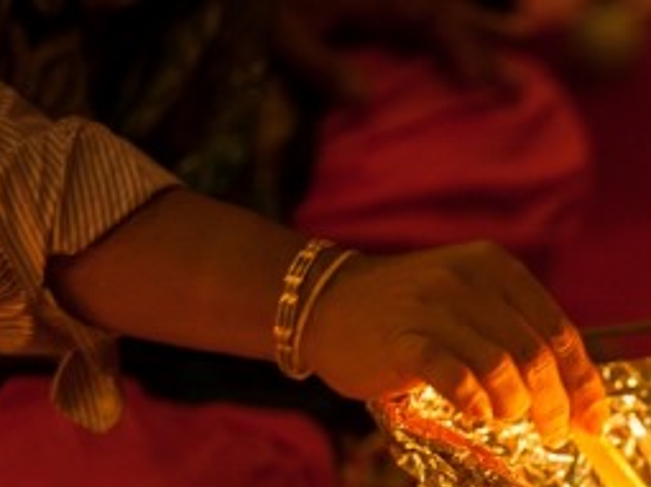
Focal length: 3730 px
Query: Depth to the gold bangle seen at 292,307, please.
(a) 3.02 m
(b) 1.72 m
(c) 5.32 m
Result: b
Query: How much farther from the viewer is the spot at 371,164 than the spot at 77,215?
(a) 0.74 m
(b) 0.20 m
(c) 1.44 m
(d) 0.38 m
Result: a
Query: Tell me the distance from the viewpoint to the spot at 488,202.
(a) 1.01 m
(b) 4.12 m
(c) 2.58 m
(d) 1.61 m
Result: c
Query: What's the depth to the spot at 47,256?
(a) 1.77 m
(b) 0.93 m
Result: a
